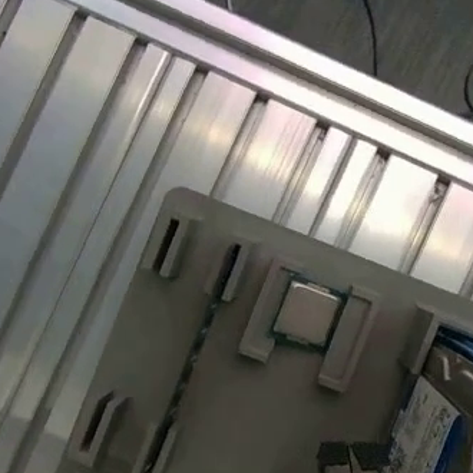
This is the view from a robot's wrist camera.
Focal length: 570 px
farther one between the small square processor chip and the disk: small square processor chip
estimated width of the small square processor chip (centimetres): 3.3
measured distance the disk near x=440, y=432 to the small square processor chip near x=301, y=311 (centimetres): 11.1
